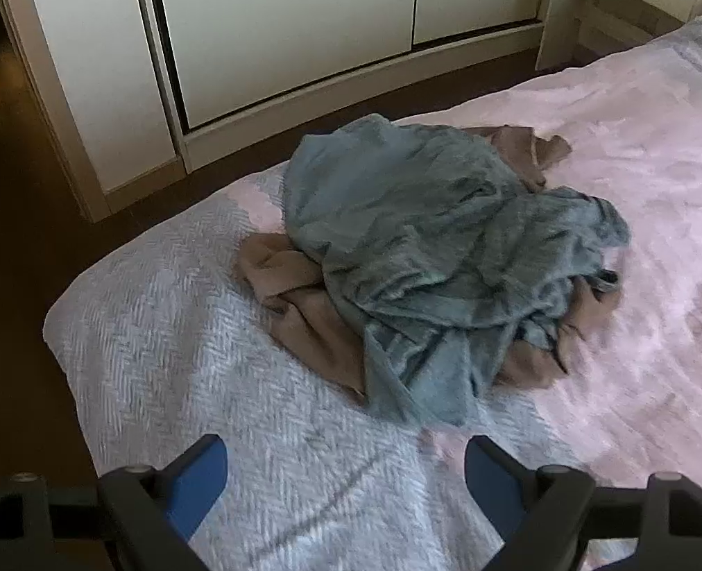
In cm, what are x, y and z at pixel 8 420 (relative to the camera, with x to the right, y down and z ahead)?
(-81.1, 31.0, 98.6)

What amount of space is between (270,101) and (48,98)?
27.51 inches

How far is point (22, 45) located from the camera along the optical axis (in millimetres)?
905

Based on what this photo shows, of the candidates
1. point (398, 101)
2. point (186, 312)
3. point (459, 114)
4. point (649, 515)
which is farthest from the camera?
point (398, 101)

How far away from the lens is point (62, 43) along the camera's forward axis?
38.44 inches

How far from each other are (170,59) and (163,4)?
17.1 centimetres

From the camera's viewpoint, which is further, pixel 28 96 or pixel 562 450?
pixel 28 96

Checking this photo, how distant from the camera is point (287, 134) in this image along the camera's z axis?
1628mm

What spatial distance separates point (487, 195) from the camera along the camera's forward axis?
504 mm

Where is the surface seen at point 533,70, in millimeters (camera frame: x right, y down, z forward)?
(786, -937, 1985)

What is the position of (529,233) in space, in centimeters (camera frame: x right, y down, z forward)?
(16.9, -5.0, 46.5)

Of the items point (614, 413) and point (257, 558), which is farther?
point (614, 413)

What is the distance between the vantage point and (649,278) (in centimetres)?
53.1

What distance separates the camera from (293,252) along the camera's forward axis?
49.4 centimetres

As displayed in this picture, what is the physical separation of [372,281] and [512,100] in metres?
0.496

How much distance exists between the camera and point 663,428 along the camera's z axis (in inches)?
16.24

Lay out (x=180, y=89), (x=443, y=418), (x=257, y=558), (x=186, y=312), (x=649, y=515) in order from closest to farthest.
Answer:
(x=649, y=515)
(x=257, y=558)
(x=443, y=418)
(x=186, y=312)
(x=180, y=89)

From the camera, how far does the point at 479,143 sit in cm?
62.0

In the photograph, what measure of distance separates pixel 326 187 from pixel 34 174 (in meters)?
1.517

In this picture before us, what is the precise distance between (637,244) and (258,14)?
1194 millimetres

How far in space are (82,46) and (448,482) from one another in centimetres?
121.8

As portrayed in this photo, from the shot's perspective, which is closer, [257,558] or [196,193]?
[257,558]

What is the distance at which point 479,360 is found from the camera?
1.358 feet
